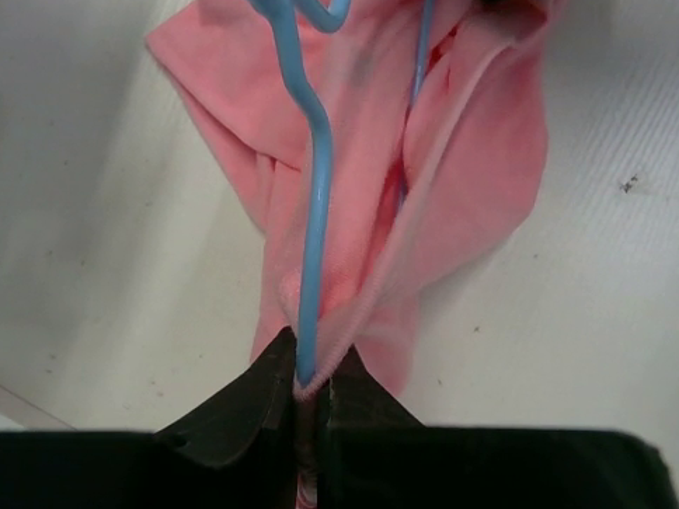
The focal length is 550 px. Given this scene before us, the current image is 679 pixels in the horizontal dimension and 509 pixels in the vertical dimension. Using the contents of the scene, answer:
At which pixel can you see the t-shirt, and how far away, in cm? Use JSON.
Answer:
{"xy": [483, 163], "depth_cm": 24.0}

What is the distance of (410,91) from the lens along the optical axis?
235 millimetres

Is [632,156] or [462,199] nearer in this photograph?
[462,199]

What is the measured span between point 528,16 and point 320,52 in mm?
91

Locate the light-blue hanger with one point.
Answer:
[316, 189]

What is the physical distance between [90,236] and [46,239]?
0.023m

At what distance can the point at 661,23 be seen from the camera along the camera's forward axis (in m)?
0.259

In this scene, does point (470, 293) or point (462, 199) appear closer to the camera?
point (462, 199)

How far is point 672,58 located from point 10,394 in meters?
0.359

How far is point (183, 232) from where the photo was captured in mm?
271

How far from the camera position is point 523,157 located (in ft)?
0.808

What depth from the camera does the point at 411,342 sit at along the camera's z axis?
264mm

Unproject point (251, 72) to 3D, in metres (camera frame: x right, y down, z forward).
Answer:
(-0.040, -0.082, 0.253)

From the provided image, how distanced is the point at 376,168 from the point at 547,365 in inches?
5.02

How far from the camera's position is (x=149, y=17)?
0.269 metres

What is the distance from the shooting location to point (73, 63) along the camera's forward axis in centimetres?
27.1

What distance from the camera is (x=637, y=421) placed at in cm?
26.2

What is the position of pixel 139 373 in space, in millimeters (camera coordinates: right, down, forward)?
(-100, 59, 273)

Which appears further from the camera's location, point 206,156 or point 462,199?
point 206,156
